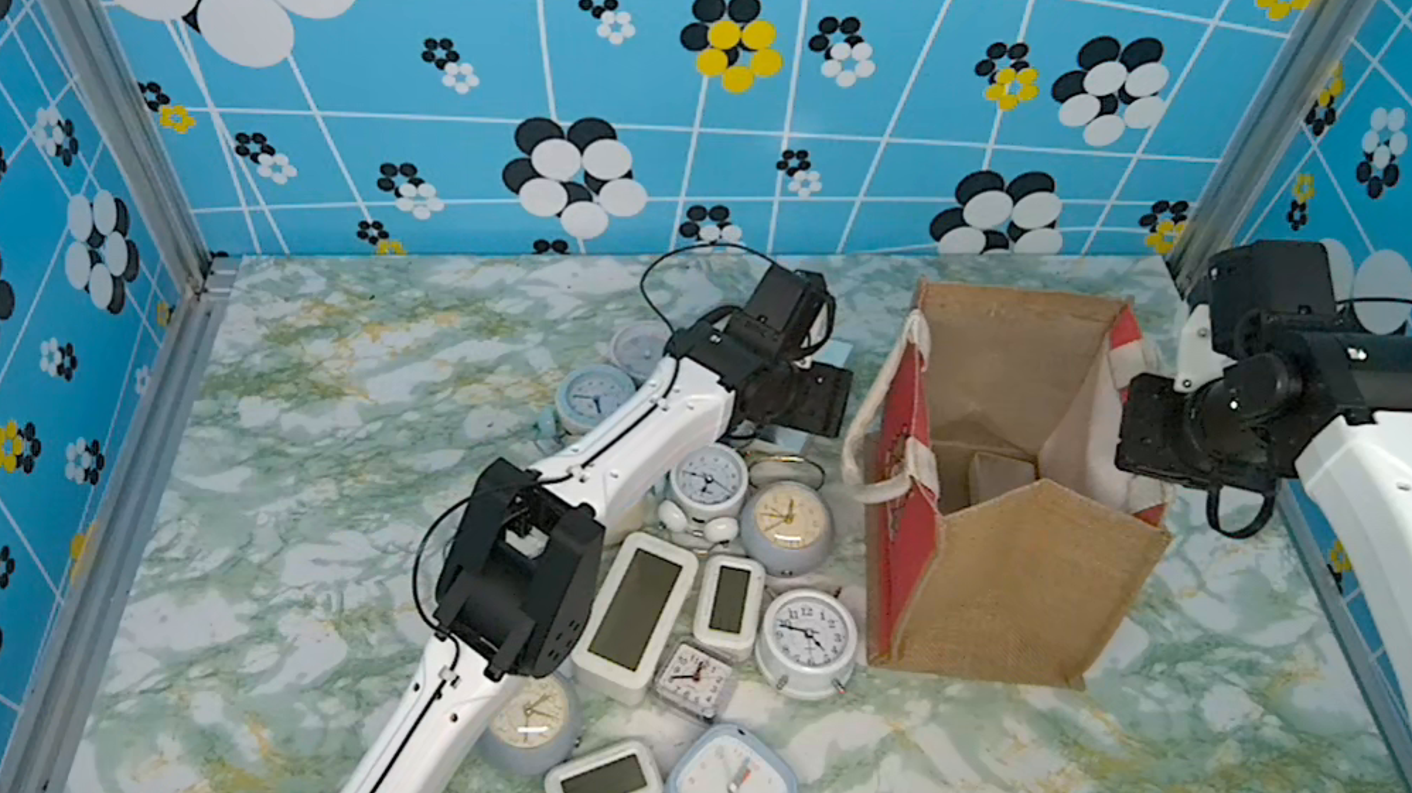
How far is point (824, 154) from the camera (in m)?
1.16
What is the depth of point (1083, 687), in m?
0.90
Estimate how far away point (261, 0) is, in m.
1.01
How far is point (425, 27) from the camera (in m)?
1.03
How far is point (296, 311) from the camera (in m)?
1.19
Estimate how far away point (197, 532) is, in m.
1.01
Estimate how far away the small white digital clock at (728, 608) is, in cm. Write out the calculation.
Edges: (720, 660), (735, 555)
Physical size ≈ 9.4 cm
Apparent size = √((735 - 720)² + (660 - 555)²) = 106 px
Focal length ≈ 1040 px
Distance = focal length × physical size / apparent size = 1040 × 9.4 / 106 = 92.2 cm
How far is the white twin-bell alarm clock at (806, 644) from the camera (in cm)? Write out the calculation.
Edges: (795, 700), (817, 588)
Physical size ≈ 9.6 cm
Apparent size = √((817 - 795)² + (700 - 588)²) = 114 px
Distance = focal length × physical size / apparent size = 1040 × 9.6 / 114 = 87.6 cm
